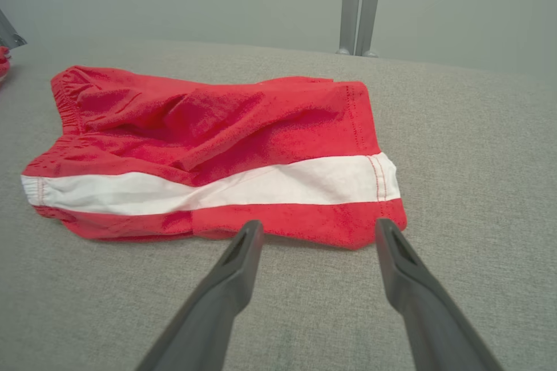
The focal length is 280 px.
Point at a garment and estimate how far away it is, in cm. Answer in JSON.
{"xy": [216, 131], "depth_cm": 23.1}
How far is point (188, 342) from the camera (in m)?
0.06
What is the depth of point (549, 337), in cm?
18.8
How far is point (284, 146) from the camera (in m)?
0.22
